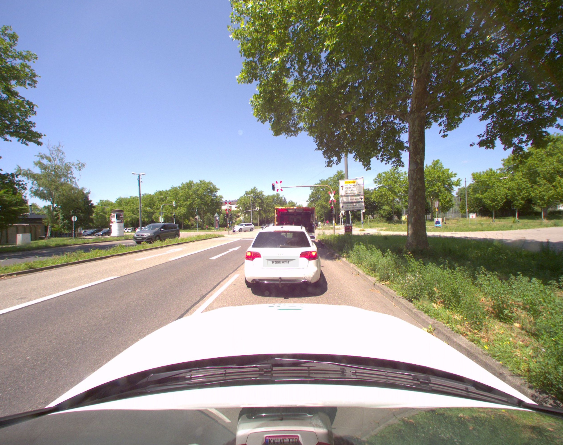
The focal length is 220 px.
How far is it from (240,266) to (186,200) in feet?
219

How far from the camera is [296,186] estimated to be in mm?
25022

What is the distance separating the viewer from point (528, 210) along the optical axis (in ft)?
183

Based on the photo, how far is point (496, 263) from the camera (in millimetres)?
6135

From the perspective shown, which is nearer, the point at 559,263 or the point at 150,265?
the point at 559,263

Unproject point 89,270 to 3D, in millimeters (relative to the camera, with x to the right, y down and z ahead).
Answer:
(-6661, 1629, 7629)

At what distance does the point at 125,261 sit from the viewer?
9128 mm

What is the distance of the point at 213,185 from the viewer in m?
71.9

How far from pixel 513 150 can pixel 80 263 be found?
61.6 feet

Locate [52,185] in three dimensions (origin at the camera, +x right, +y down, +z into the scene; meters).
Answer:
(-31.26, -5.04, 29.94)

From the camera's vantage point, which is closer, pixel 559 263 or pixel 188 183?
pixel 559 263

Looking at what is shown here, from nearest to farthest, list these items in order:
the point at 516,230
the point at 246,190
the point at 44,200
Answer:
1. the point at 516,230
2. the point at 44,200
3. the point at 246,190

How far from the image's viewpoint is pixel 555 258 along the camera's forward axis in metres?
6.14

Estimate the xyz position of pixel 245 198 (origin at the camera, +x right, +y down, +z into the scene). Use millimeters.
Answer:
(-12436, -8176, 74440)

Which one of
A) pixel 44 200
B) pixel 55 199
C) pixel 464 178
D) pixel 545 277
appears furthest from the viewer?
pixel 464 178

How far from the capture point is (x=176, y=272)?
6903mm

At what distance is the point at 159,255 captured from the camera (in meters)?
10.8

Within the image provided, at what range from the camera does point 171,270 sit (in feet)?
23.7

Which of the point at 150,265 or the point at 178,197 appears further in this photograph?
the point at 178,197

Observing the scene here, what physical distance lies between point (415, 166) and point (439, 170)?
50443 millimetres

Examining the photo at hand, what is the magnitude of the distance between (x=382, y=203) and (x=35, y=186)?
68522 millimetres

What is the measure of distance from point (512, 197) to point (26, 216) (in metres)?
58.8

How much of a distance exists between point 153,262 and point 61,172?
118 feet
